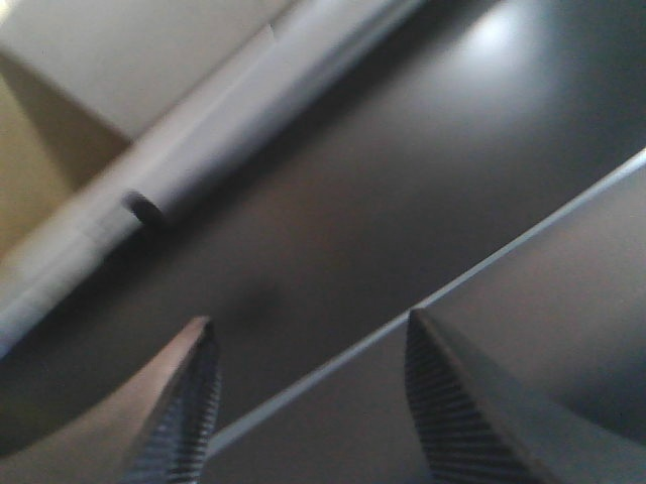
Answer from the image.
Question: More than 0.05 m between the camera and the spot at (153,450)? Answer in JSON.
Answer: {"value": true}

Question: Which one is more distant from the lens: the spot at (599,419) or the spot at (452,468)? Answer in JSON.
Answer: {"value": "spot at (599,419)"}

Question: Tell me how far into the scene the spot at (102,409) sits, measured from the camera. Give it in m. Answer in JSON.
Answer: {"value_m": 0.079}

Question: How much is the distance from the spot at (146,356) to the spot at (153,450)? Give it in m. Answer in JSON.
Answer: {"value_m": 0.765}

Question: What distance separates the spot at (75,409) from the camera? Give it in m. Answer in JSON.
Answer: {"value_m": 0.830}

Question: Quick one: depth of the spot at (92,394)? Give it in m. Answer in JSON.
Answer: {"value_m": 0.825}

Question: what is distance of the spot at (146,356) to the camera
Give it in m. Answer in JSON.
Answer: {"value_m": 0.780}

